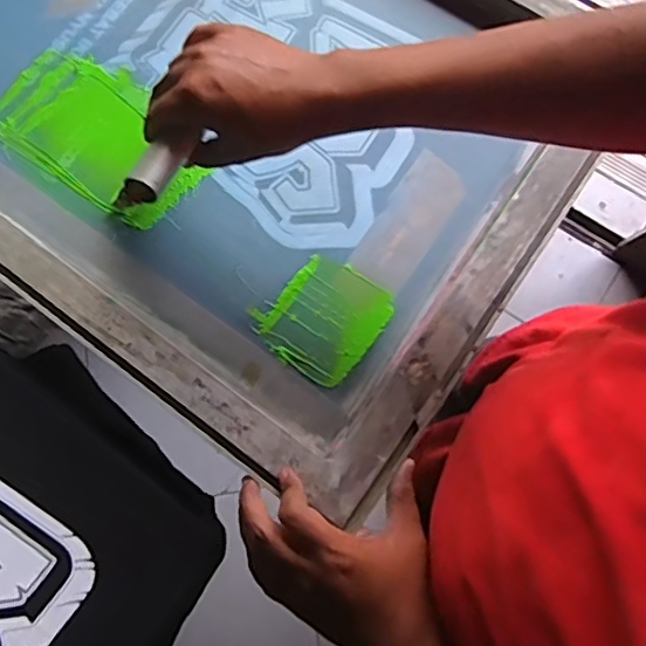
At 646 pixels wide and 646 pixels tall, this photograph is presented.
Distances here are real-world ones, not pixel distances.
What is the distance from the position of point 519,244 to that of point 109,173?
0.331 m

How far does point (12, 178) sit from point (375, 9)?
34.8cm

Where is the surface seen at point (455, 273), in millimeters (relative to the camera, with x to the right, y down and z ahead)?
(103, -41, 535)

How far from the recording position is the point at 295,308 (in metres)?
0.517

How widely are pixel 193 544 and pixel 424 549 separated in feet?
0.531

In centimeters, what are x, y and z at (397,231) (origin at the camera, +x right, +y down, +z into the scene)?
(5.9, -7.5, 53.7)

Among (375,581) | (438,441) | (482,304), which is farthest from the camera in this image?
(438,441)

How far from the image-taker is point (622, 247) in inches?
59.13

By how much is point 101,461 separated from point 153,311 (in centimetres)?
12.0

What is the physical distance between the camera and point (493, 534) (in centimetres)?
37.8

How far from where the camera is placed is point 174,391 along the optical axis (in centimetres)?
47.5

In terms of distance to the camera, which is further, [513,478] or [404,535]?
[404,535]

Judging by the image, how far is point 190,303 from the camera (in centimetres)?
51.2

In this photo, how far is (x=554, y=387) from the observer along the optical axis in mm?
397

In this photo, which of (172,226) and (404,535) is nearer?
(404,535)

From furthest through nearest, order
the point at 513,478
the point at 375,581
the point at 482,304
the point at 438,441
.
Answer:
the point at 438,441 → the point at 482,304 → the point at 375,581 → the point at 513,478

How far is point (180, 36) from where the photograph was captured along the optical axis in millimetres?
559

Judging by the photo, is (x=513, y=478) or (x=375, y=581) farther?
(x=375, y=581)

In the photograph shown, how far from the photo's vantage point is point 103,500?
485 millimetres

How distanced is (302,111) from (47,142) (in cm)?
26.0

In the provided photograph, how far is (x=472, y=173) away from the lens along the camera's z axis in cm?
54.8

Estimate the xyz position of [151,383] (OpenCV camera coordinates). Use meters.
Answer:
(-0.125, 0.043, 0.475)

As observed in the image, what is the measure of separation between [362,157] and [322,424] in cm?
21.8
